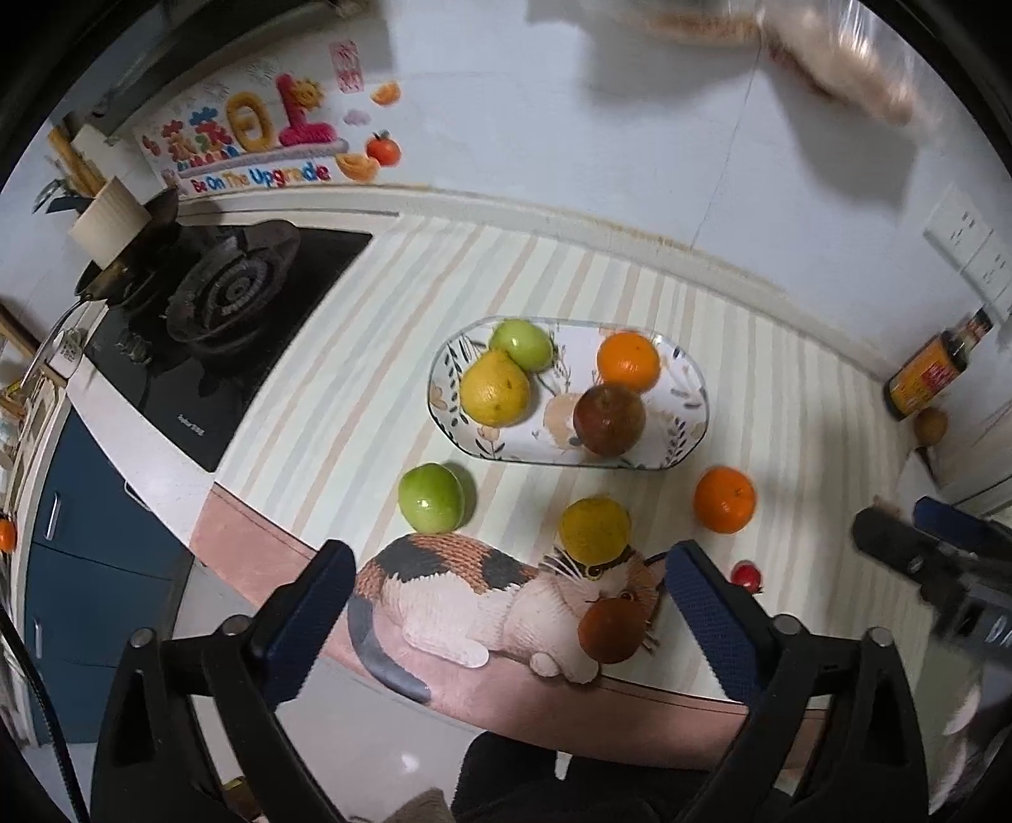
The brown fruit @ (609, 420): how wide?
2.5 in
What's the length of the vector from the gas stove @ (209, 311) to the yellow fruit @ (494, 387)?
18.2 in
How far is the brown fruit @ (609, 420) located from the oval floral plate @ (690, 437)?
3.8 in
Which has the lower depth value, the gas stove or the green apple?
the green apple
